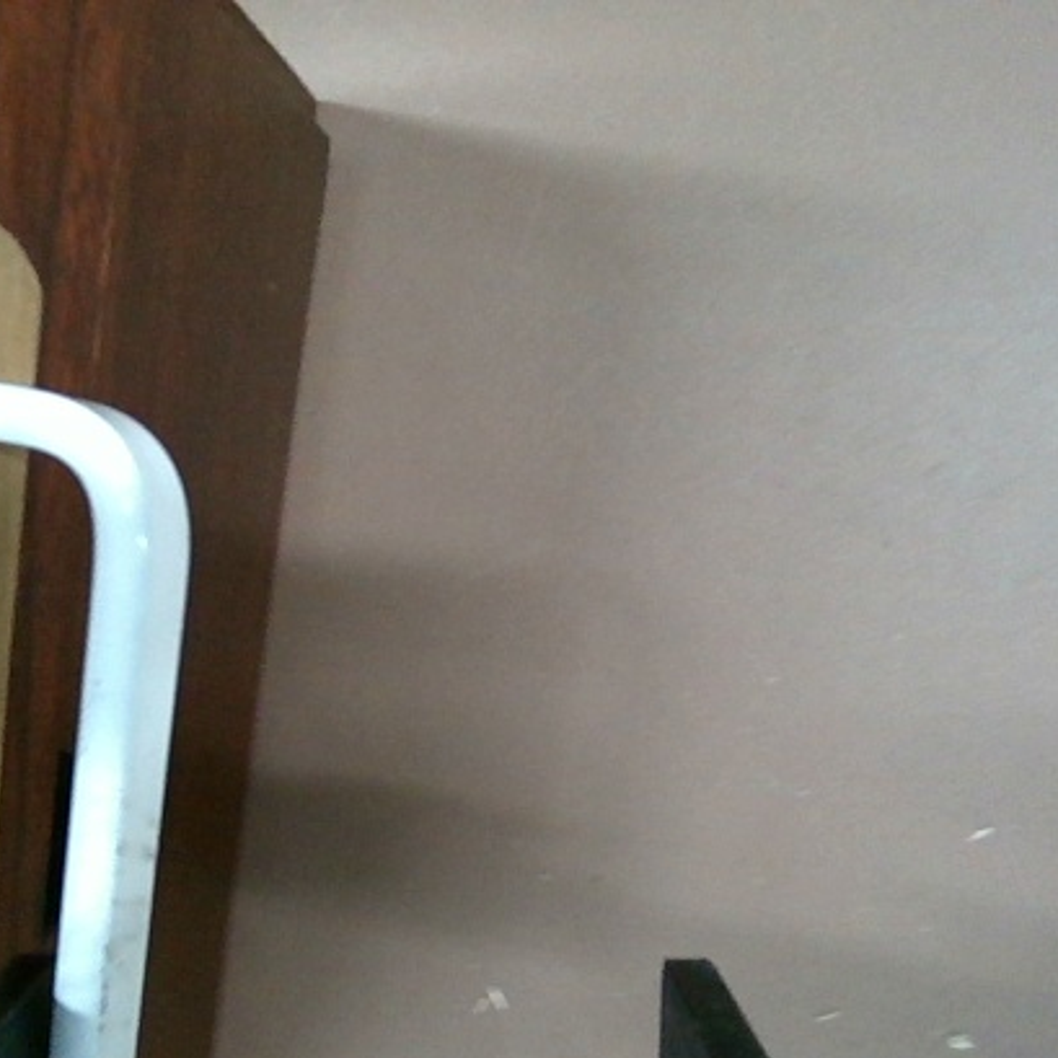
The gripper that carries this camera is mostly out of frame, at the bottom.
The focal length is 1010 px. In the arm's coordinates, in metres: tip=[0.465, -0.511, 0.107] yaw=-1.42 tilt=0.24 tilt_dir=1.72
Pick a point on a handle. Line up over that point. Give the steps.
Handle: pixel (112, 777)
Going straight down, the gripper lands at: (492, 819)
Offset right in the image ≈ -0.021 m
Offset up in the image ≈ 0.048 m
Image right, in the arm's axes = (cos(yaw), sin(yaw)) = (cos(-1.42), sin(-1.42)) = (0.150, -0.989)
Image up, in the arm's axes = (-sin(yaw), cos(yaw)) = (0.989, 0.150)
Move = offset right × image right + offset up × image up = -0.021 × (0.150, -0.989) + 0.048 × (0.989, 0.150) = (0.044, 0.028) m
Target = tip + move = (0.465, -0.511) + (0.044, 0.028) = (0.509, -0.483) m
Length of the move = √(0.044² + 0.028²) = 0.052 m
Lined up already (within 0.02 m)? 0.052 ≥ 0.02, so no
